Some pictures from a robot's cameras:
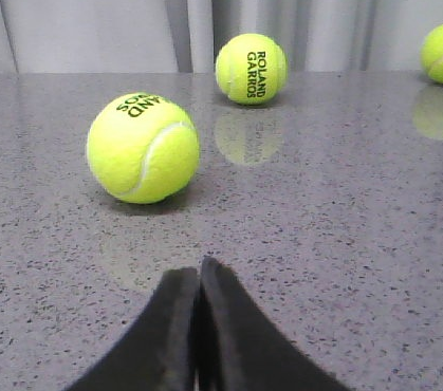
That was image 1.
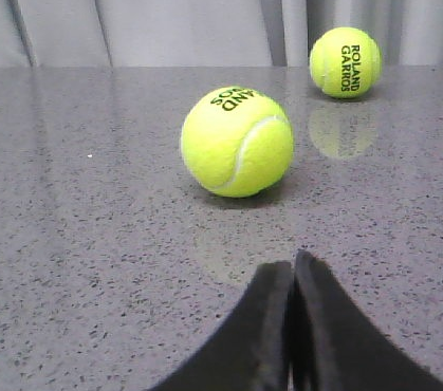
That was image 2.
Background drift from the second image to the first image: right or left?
Left.

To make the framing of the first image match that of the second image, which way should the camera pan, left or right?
Left.

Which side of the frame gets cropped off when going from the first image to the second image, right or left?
Right.

